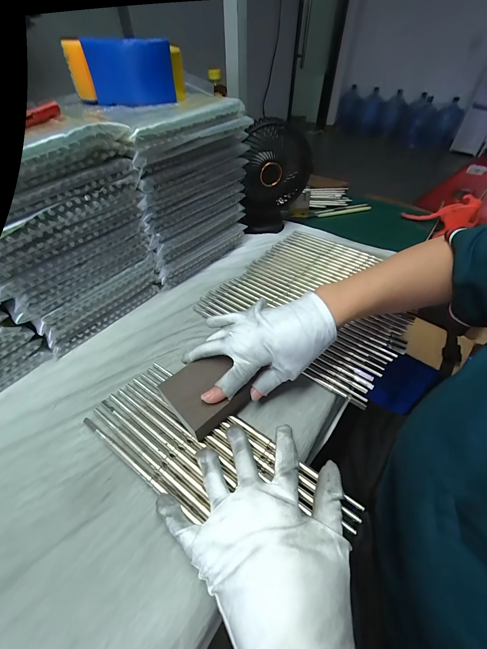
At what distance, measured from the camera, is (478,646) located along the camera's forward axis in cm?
15.0

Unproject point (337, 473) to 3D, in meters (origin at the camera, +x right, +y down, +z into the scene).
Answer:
(0.079, 0.125, 0.235)

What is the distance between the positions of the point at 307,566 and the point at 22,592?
0.702 feet

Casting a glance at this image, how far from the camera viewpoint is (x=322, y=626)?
16.2 centimetres

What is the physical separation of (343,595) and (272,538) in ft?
0.175

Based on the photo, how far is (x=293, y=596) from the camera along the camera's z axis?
171mm

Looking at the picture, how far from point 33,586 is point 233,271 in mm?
424

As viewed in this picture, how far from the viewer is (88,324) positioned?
15.26 inches

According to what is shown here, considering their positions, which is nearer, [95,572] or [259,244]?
[95,572]

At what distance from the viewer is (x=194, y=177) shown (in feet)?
1.272

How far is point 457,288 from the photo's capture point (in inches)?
11.03

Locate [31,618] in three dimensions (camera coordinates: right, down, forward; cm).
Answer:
(-15.3, 21.1, 20.1)

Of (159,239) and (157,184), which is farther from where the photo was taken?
(159,239)

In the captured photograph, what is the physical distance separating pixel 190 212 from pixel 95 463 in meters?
0.340

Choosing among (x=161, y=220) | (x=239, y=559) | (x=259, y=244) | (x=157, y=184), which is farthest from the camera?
(x=259, y=244)

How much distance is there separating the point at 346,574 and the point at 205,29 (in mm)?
920

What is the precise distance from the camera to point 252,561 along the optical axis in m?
0.190

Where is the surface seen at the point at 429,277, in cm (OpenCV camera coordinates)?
(20.5, -5.2, 30.8)

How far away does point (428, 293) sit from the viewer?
1.040ft

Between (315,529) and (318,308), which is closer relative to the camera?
(315,529)

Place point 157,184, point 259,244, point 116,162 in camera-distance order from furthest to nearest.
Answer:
1. point 259,244
2. point 157,184
3. point 116,162

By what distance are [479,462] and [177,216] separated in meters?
0.412

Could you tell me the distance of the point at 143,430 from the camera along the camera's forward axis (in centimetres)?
29.1
